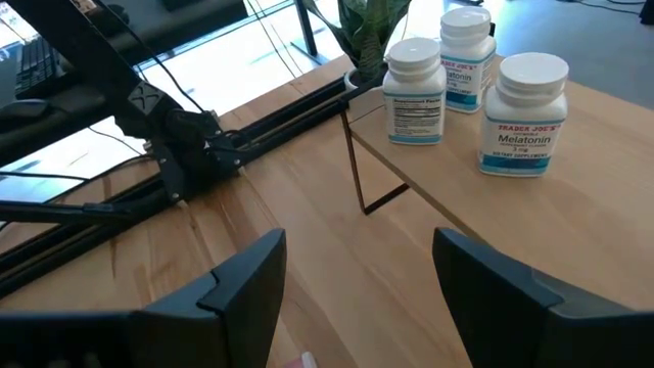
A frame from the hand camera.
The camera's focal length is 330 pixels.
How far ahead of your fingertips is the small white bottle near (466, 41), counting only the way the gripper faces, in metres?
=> About 0.199 m.
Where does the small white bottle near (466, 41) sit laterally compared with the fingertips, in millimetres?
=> 97 mm to the right.
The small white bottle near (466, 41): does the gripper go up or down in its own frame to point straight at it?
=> Up.
